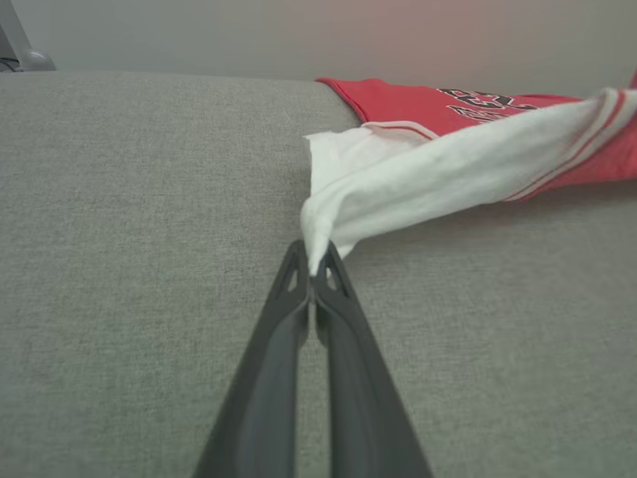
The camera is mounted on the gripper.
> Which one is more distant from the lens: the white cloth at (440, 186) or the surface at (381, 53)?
the surface at (381, 53)
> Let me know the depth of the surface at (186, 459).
roughly 0.114 m
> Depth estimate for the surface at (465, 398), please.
roughly 0.145 m
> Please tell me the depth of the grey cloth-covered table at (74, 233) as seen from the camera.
roughly 0.153 m
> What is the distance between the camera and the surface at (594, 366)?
roughly 0.166 m
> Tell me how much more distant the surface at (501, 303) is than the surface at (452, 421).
roughly 0.037 m
